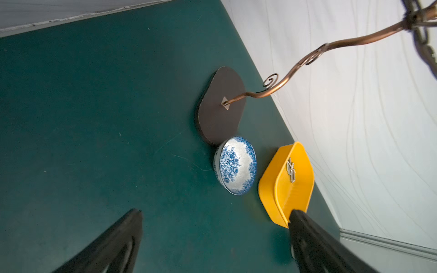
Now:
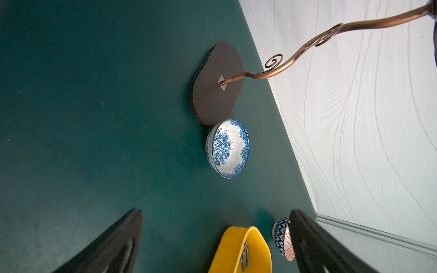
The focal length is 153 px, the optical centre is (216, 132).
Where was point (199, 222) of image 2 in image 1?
[213, 241]
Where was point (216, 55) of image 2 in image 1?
[218, 79]
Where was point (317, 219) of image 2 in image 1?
[341, 235]
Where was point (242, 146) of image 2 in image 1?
[250, 162]
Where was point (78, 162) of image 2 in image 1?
[99, 187]
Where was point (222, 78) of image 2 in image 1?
[225, 99]
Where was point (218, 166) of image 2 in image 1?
[228, 183]
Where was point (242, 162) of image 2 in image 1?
[250, 177]
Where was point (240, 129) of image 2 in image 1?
[245, 145]
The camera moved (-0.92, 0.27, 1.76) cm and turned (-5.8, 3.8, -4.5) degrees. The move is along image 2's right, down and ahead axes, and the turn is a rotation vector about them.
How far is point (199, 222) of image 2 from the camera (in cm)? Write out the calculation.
In image 1: (213, 241)
Lens distortion: small, but non-square pixels can throw off triangulation
Depth by eye ~ 31.2 cm
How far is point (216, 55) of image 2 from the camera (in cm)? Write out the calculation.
In image 1: (218, 79)
Lens distortion: small, but non-square pixels can throw off triangulation
Depth by eye ~ 35.3 cm
